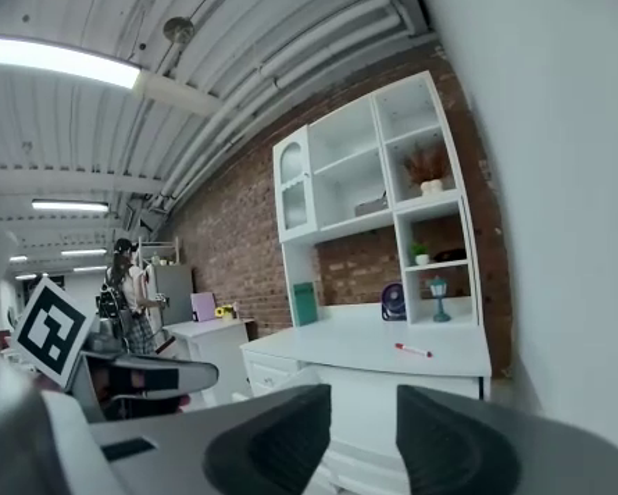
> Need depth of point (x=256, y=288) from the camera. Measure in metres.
Around 1.961 m
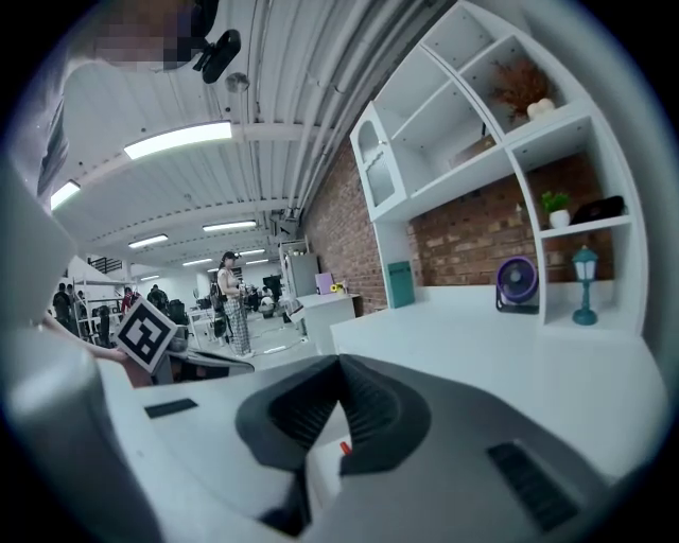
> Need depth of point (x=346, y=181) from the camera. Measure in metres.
Around 1.650 m
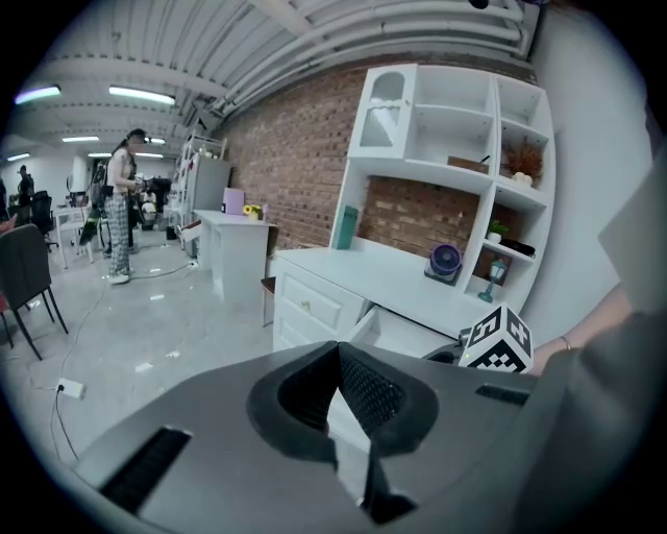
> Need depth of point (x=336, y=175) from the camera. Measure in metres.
Around 1.134 m
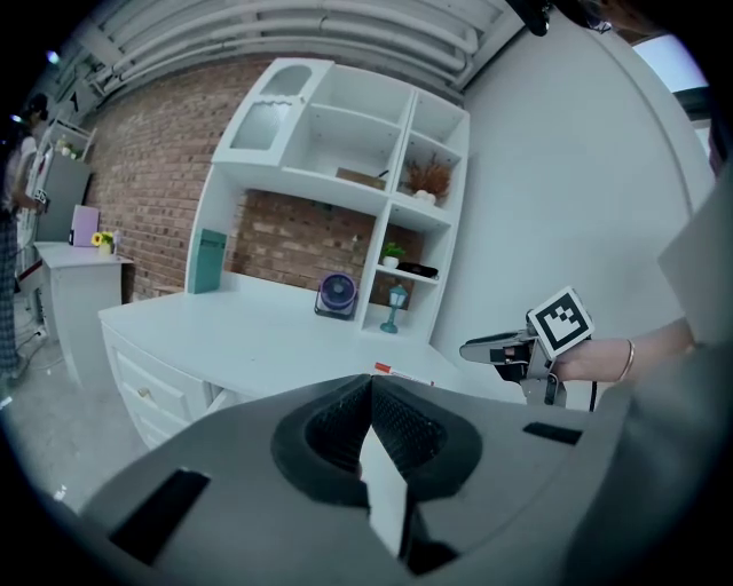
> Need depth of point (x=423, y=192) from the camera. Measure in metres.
Around 0.647 m
